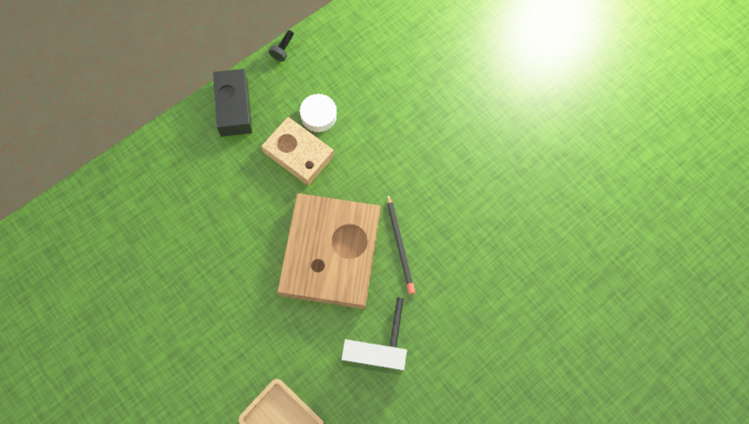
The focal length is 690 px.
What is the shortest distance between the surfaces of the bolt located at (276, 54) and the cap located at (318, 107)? 2.5 in
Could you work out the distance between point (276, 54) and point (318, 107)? 3.7 in
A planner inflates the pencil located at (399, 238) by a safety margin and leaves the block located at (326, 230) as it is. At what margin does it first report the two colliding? 0.4 in
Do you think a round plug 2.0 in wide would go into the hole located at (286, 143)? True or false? False
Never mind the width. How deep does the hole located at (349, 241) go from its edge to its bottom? 0.5 in
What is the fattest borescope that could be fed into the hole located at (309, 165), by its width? 0.4 in
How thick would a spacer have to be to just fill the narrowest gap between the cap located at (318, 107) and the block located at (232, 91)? 2.5 in
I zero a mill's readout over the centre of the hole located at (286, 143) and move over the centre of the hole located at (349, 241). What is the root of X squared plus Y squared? 5.8 in
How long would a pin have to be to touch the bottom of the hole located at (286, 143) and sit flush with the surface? 0.6 in
